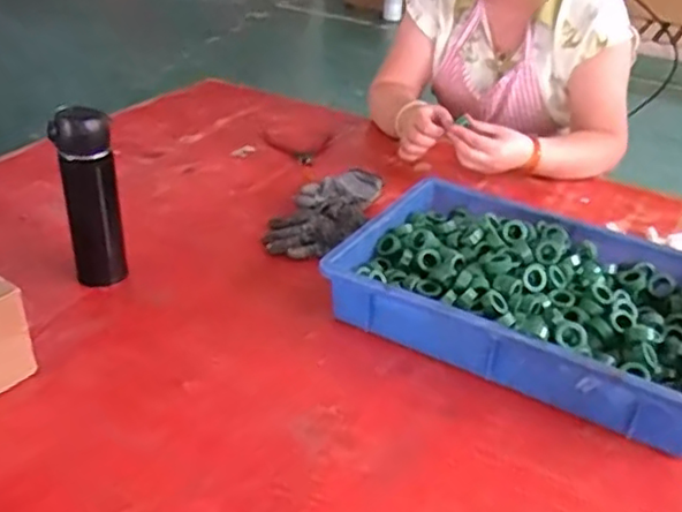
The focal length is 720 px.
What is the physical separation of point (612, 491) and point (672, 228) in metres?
0.56

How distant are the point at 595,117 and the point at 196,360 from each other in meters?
0.89

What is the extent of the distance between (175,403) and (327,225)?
1.201 feet

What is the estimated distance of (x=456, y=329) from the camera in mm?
751

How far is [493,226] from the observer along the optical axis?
889 millimetres

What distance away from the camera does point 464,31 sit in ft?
4.40

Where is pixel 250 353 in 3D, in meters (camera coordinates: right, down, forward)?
(-0.100, 0.108, 0.797)

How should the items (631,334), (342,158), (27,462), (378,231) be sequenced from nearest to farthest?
(27,462) → (631,334) → (378,231) → (342,158)

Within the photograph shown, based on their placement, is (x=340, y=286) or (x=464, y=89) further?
(x=464, y=89)

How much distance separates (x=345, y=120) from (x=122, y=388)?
0.83 metres

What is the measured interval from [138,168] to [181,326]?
17.85 inches

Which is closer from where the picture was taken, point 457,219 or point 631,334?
point 631,334

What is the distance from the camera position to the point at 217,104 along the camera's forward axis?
1467mm

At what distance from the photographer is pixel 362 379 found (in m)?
0.75

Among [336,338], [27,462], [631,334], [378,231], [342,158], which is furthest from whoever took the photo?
[342,158]

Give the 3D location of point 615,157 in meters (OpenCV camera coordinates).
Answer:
(0.473, -0.170, 1.229)

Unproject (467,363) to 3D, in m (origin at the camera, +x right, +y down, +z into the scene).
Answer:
(0.136, 0.116, 0.769)

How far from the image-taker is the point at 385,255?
0.90 metres

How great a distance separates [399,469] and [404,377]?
0.406 ft

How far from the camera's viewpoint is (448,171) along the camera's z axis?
1241 millimetres

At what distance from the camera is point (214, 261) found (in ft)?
3.08

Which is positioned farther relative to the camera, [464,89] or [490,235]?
[464,89]

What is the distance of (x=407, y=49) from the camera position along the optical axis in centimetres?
136.6
